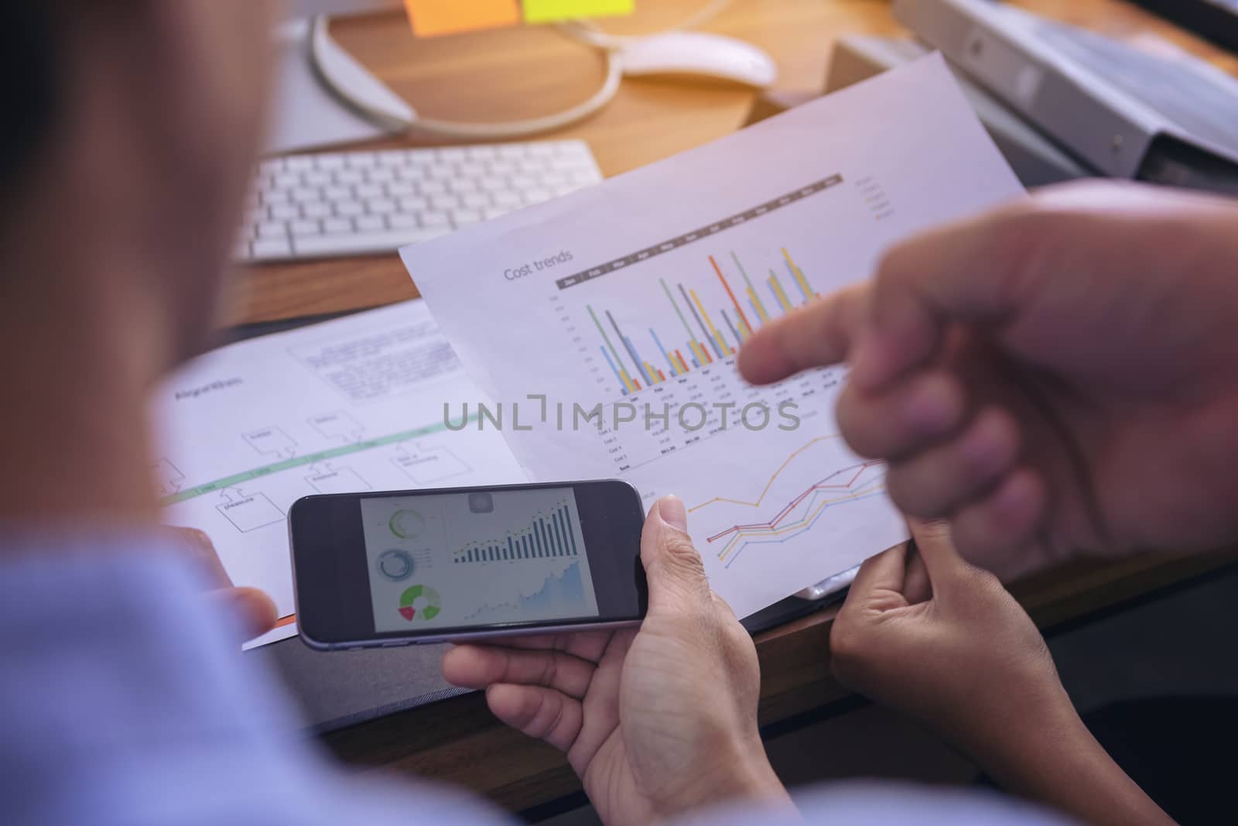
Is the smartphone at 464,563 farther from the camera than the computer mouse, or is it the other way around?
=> The farther one is the computer mouse.
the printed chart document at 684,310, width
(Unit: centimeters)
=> Looks like 20.8 centimetres.
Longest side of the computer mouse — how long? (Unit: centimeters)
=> I'd put the computer mouse at 9.7 centimetres.
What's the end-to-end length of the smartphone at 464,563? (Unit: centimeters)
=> I make the smartphone at 464,563 about 13.7 centimetres.
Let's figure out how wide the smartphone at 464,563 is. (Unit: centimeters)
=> That'd be about 5.9 centimetres.
